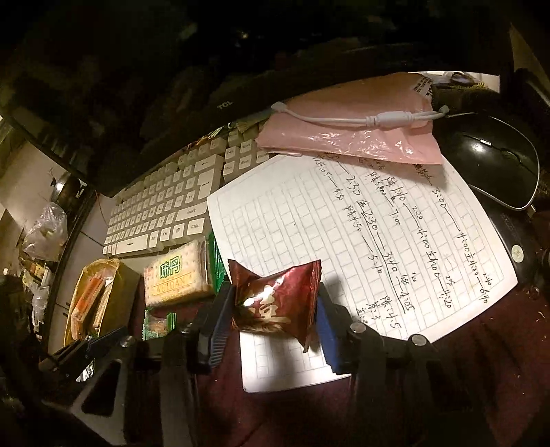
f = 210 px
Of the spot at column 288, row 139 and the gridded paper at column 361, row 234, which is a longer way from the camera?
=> Looks like the spot at column 288, row 139.
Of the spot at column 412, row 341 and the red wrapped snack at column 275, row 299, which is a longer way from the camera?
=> Looks like the red wrapped snack at column 275, row 299.
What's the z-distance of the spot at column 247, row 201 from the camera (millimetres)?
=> About 161 mm.
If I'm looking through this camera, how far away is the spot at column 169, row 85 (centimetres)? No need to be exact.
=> Somewhere near 17 cm.
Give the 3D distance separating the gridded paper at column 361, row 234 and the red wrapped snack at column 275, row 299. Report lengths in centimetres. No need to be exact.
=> The distance is about 6 cm.
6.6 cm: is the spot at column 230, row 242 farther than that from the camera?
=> Yes
